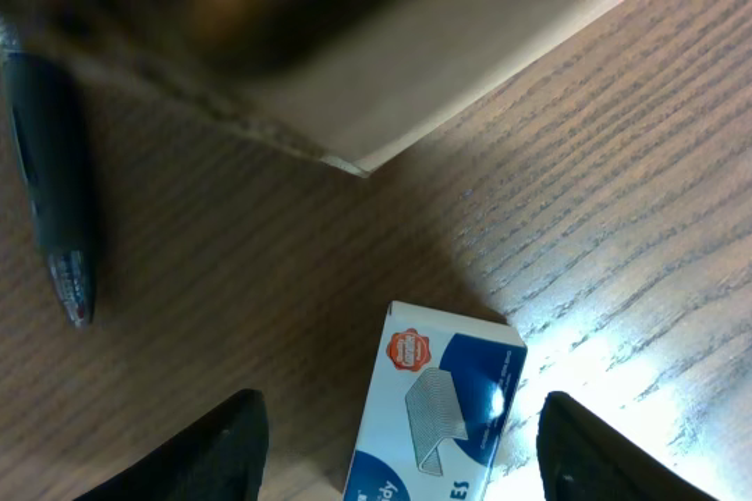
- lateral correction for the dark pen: Left 7.3 centimetres
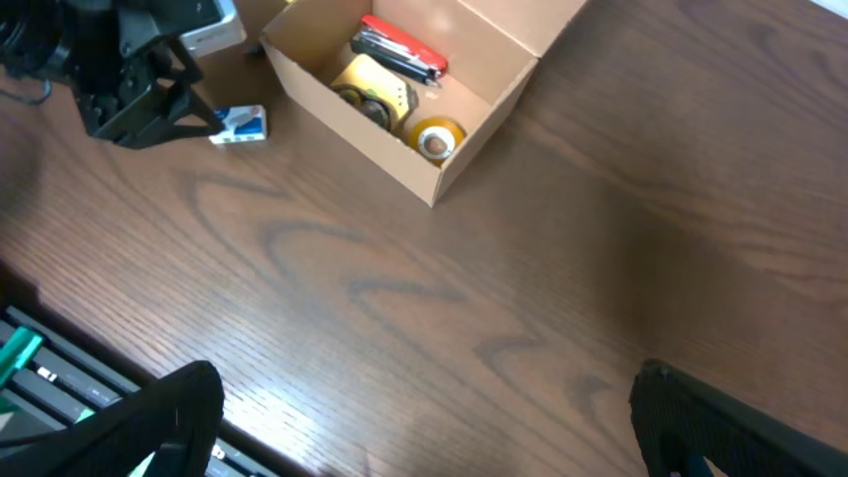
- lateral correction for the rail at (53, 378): Left 30.7 centimetres
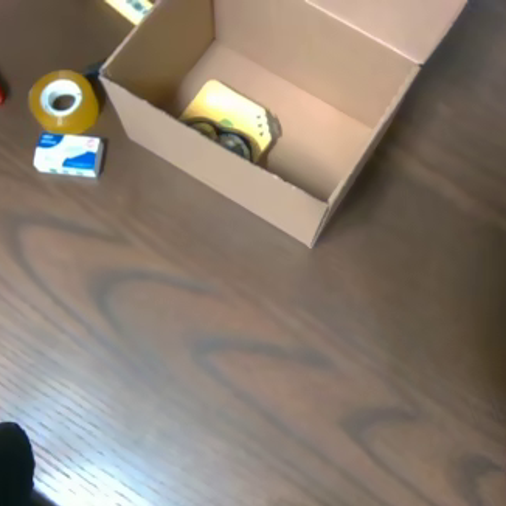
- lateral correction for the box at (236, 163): Left 2.2 centimetres
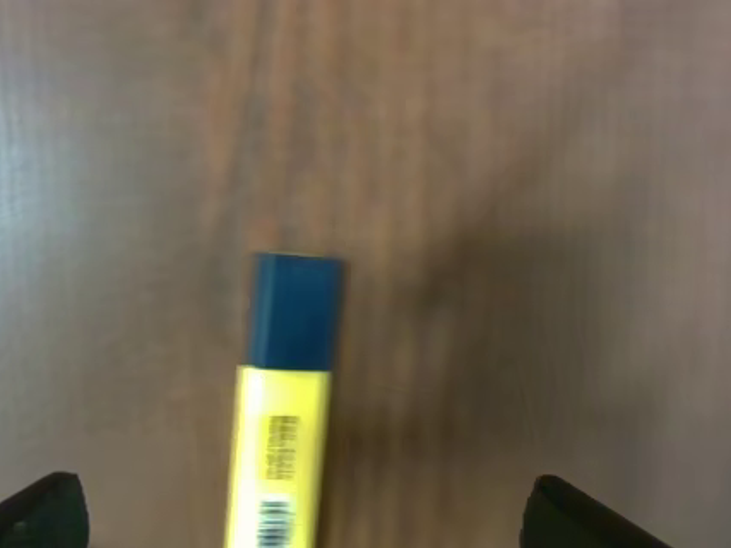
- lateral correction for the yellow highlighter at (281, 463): Left 0.5 centimetres
